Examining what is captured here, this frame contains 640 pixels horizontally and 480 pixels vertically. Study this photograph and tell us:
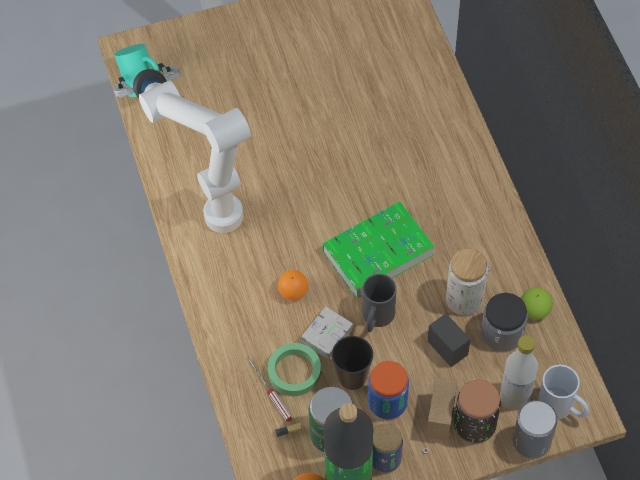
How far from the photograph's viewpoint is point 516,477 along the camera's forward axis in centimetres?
377.3

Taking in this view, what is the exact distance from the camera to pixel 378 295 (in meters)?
3.17

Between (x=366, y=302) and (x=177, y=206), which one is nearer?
(x=366, y=302)

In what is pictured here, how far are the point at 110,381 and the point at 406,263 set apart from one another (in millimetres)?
1051

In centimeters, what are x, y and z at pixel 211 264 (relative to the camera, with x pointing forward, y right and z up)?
(322.5, -22.1, -5.0)

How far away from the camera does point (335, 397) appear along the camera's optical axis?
2927 millimetres

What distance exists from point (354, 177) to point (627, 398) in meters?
0.77

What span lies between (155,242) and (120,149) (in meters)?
0.31

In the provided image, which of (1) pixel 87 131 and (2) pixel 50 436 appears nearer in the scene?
(2) pixel 50 436

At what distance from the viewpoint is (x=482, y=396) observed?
293.4 cm

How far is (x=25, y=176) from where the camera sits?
422.6 centimetres

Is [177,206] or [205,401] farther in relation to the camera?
[205,401]

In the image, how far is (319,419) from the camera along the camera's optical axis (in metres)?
2.90

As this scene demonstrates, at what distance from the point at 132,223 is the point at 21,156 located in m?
0.38

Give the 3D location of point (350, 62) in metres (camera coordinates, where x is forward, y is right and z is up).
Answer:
(3.474, 0.067, 0.389)

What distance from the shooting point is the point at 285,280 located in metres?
3.14

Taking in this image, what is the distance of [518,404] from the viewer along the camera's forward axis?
9.933 ft

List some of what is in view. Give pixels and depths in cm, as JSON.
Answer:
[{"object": "screwdriver", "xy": [275, 398], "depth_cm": 305.8}, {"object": "book", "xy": [378, 247], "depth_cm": 319.9}]
